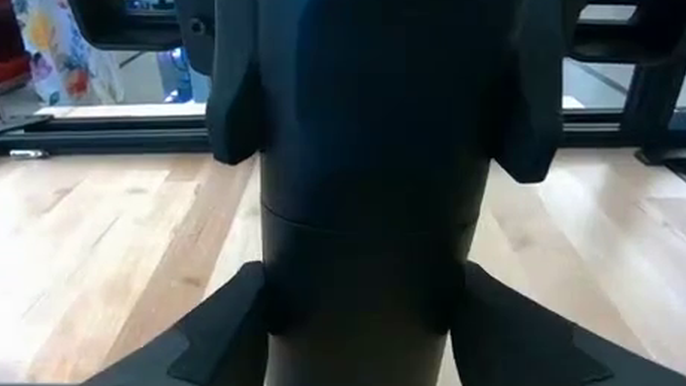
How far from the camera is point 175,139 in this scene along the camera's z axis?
0.533m

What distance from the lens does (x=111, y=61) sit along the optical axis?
9.600 feet

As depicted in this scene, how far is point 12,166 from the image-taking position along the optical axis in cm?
51.6

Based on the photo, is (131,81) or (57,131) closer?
(57,131)

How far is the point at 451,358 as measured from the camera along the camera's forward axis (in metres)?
0.270

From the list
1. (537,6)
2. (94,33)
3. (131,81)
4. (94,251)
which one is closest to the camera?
(537,6)

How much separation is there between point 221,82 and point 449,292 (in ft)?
0.186

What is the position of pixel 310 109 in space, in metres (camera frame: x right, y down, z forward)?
(-0.005, -0.013, 0.073)

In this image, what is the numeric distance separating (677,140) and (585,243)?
9.08 inches

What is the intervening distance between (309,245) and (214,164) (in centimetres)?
44.1

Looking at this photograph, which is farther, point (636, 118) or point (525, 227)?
point (636, 118)

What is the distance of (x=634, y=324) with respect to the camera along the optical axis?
0.964 feet

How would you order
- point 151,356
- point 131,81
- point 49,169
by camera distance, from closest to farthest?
point 151,356 < point 49,169 < point 131,81

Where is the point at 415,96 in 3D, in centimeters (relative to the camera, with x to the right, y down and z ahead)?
(1.0, -1.4, 7.1)

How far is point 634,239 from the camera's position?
372mm

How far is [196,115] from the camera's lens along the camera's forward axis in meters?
0.594

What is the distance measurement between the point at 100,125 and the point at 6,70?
2.291 meters

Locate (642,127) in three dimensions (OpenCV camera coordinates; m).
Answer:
(0.303, -0.067, 0.509)

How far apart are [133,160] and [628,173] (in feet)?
1.648

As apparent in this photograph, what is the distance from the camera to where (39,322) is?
0.296m

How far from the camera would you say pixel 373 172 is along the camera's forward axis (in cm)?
7.6

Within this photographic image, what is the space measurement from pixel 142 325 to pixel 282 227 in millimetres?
249

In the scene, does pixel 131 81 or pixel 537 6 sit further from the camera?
pixel 131 81
